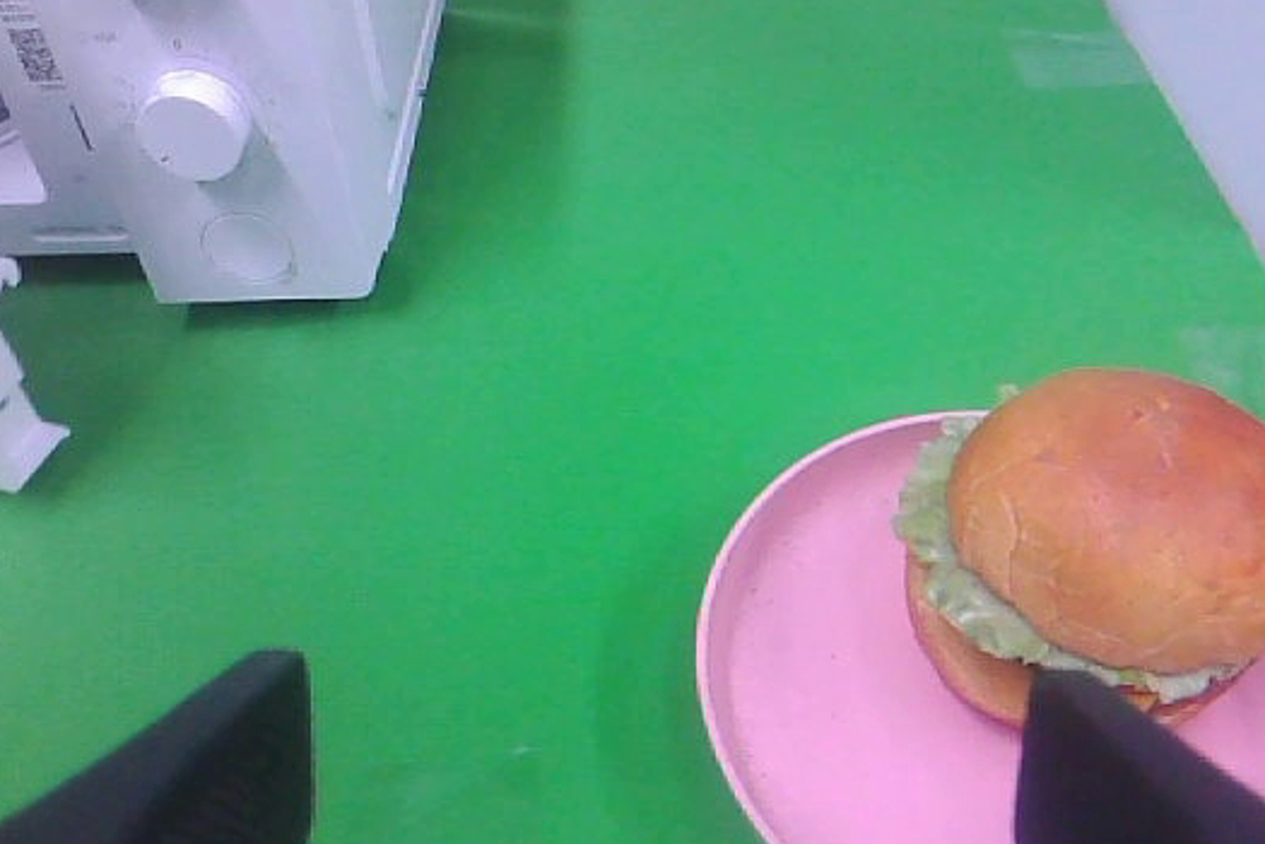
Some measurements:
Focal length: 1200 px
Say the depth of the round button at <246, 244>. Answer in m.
0.486

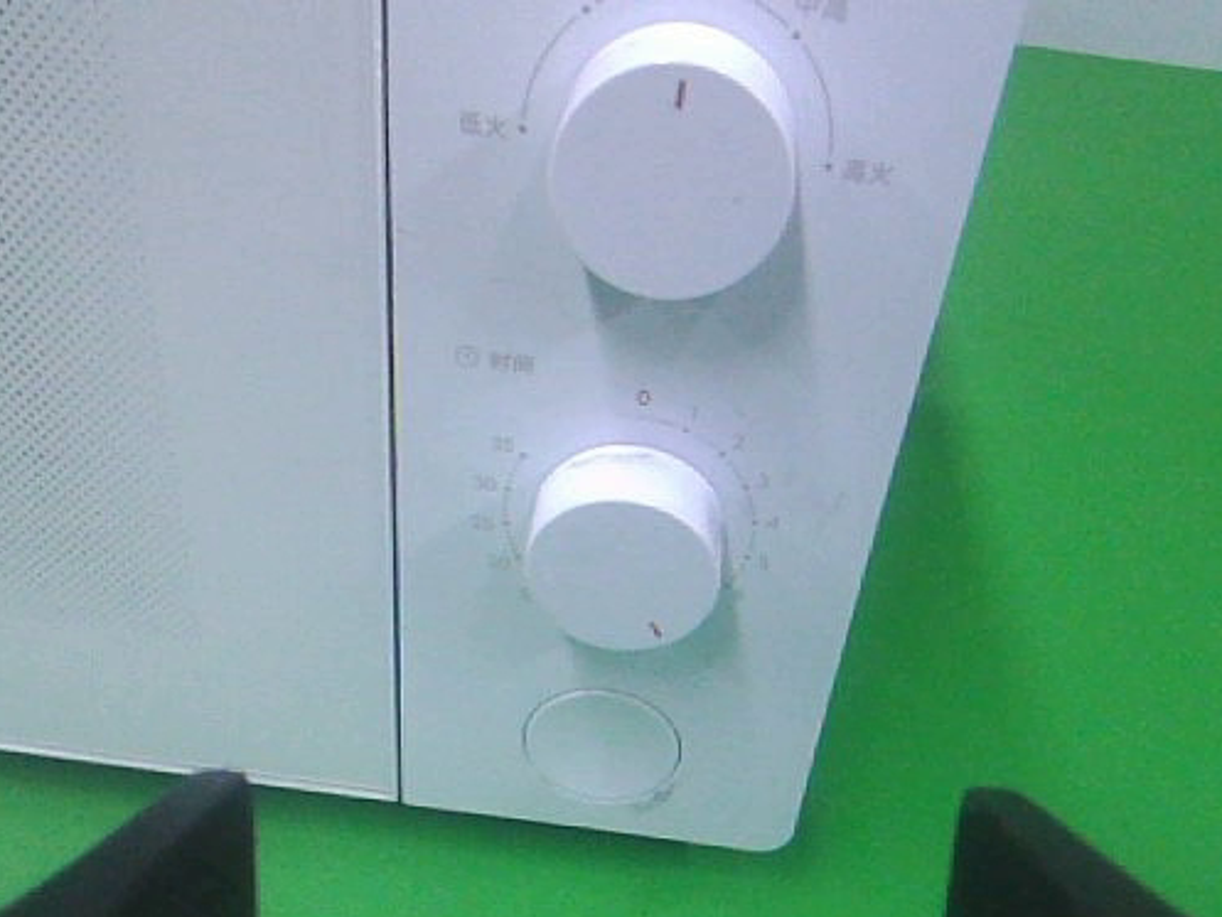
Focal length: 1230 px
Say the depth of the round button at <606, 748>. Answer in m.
0.272

